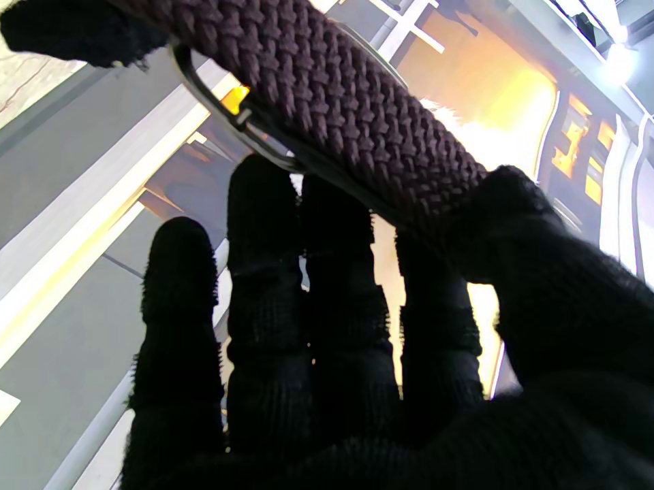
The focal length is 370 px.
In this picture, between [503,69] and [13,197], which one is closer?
[13,197]

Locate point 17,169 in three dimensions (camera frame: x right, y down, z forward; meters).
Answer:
(-0.308, -0.076, 0.381)

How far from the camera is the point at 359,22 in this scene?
2.135 feet

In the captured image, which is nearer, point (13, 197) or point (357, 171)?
point (357, 171)

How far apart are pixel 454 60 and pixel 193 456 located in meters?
0.816

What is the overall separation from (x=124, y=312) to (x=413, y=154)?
365 mm

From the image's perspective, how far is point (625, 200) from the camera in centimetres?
81.9

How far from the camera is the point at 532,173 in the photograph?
0.711 metres

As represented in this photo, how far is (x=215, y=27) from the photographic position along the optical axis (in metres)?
0.074

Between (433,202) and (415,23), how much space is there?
2.523 feet

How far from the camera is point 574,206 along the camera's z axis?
732 millimetres

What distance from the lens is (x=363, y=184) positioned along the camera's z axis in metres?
0.087

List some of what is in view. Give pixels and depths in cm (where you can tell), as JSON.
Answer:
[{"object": "woven strap", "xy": [344, 109], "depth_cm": 8.2}, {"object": "metal buckle", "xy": [227, 118]}]

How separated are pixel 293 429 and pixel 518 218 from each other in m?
0.066

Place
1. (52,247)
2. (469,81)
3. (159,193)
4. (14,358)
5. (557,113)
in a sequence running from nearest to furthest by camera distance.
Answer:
(14,358)
(52,247)
(159,193)
(469,81)
(557,113)

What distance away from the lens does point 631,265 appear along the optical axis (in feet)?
2.444

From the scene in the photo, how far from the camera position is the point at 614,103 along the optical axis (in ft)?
3.107

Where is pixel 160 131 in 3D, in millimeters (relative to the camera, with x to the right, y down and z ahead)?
(-194, -133, 442)
